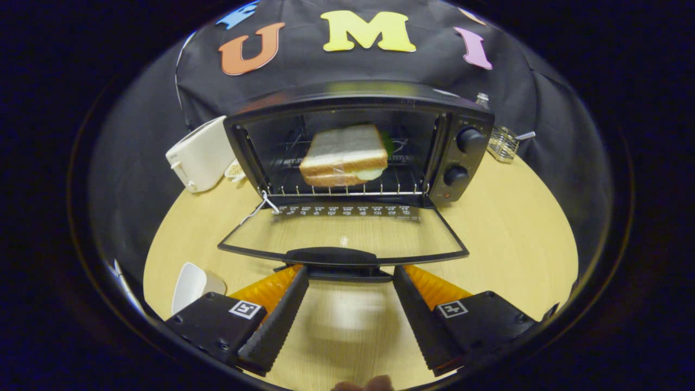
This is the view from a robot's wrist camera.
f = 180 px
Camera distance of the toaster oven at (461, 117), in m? 0.143
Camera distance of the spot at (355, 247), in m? 0.232
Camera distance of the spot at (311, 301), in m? 0.180
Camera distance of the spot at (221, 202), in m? 0.313
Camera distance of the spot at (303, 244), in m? 0.240
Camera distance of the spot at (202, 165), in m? 0.299
